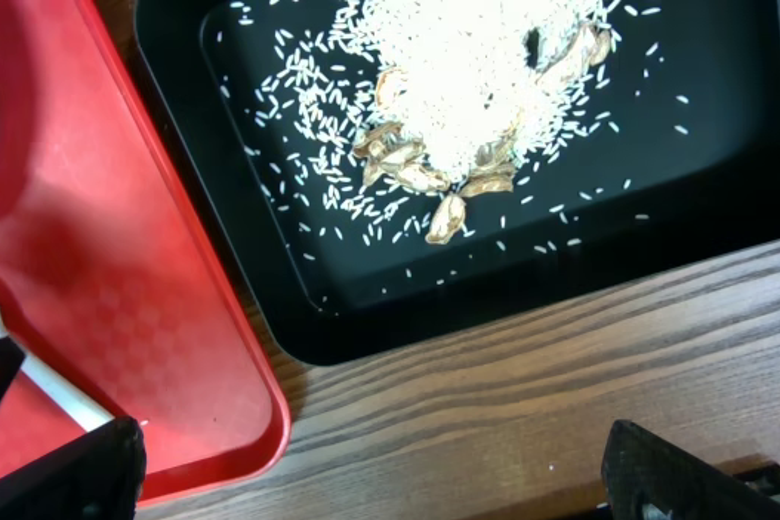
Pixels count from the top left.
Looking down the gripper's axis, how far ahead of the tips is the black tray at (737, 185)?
0.151 m ahead.
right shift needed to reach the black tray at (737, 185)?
yes
